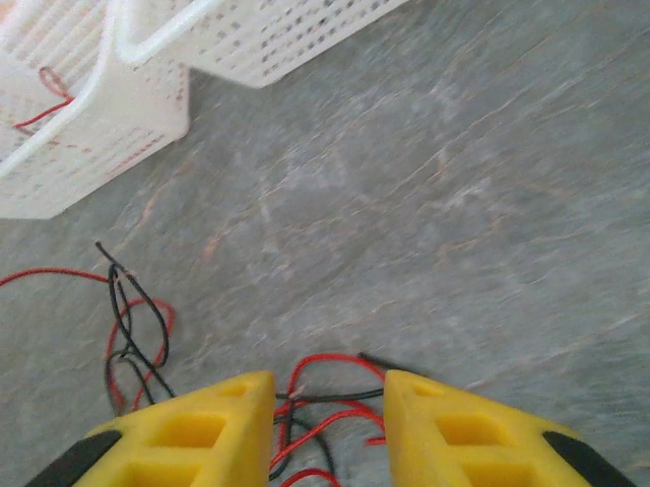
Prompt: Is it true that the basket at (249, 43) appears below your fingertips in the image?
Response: No.

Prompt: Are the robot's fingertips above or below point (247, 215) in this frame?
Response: Below.

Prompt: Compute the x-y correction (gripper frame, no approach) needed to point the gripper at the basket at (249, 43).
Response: Left: 5.4 cm and up: 7.6 cm.

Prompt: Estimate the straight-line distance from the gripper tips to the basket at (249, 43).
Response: Approximately 24.7 cm.

